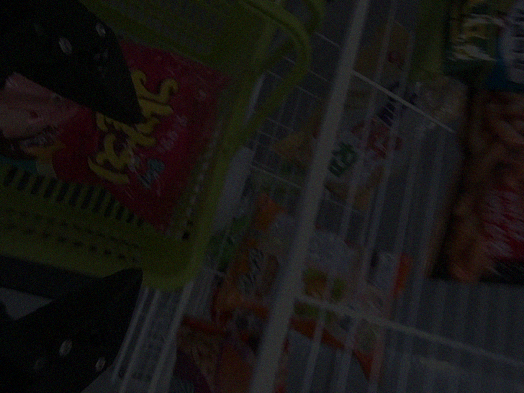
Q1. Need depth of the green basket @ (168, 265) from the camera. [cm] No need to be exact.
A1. 28

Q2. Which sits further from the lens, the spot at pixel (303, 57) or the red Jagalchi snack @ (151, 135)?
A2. red Jagalchi snack @ (151, 135)

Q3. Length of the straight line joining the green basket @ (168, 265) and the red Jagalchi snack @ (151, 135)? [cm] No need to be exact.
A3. 11

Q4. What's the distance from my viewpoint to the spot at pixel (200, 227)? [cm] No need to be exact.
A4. 28

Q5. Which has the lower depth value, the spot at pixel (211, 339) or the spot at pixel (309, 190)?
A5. spot at pixel (309, 190)

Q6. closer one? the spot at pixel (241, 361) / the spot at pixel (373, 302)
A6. spot at pixel (241, 361)

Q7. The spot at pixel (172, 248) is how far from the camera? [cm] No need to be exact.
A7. 30

